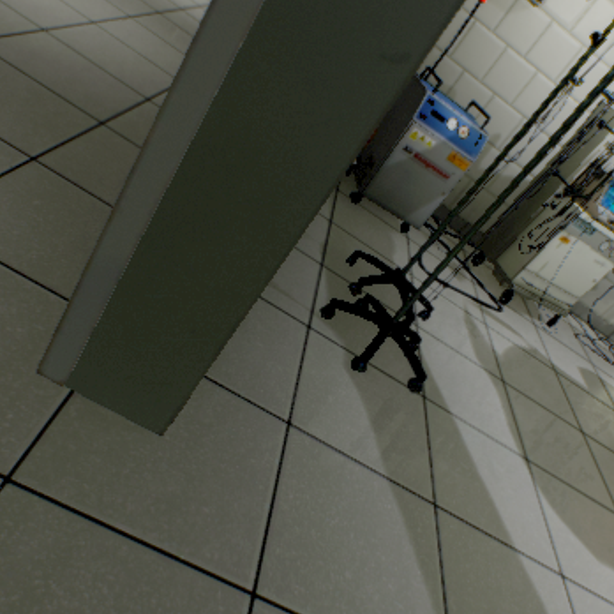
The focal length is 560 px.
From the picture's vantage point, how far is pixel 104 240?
39.7 inches

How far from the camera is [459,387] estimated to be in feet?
7.41

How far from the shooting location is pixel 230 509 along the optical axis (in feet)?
3.92

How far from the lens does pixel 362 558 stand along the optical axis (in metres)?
1.30

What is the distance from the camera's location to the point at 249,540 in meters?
1.16

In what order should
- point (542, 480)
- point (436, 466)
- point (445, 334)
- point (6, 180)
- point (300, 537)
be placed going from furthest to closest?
point (445, 334) → point (542, 480) → point (436, 466) → point (6, 180) → point (300, 537)

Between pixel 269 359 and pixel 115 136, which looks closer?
pixel 269 359

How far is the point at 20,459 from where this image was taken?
3.36 feet

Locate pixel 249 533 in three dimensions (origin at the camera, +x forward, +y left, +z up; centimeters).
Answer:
(118, 12, -48)

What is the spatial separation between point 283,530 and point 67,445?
1.60ft

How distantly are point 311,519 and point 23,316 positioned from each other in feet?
2.62

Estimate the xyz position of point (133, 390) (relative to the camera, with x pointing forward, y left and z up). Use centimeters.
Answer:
(118, 36, -18)

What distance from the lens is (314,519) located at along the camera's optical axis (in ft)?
4.28

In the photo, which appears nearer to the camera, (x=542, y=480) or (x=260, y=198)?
(x=260, y=198)

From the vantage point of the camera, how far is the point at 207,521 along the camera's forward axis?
114cm

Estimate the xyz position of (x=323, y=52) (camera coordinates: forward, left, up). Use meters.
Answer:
(0.83, -0.03, 0.36)

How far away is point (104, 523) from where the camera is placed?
3.35 feet

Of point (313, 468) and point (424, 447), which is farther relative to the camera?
point (424, 447)

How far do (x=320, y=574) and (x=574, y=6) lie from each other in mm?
3546

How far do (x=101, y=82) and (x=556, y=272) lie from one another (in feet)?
8.72

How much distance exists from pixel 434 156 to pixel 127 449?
235 centimetres

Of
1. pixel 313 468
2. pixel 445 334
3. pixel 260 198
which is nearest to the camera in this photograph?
pixel 260 198

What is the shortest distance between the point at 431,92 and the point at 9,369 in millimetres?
2489
